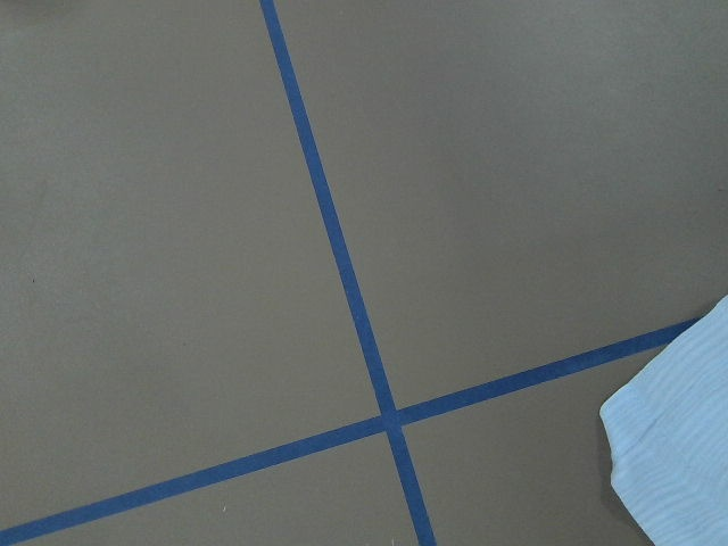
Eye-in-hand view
Measured in 3D, the distance from pixel (584, 17) to pixel (81, 215) is 39.3 cm.
Measured in 3D, the distance from pixel (110, 476) to pixel (247, 139) is 24.2 cm.
Measured in 3D, the distance from pixel (644, 18) to pixel (208, 286) is 36.9 cm.
The depth of pixel (584, 17) is 39.0 cm.
The depth of pixel (208, 286) is 35.9 cm.
Checking pixel (644, 18) against pixel (110, 476), the one with less depth is pixel (110, 476).
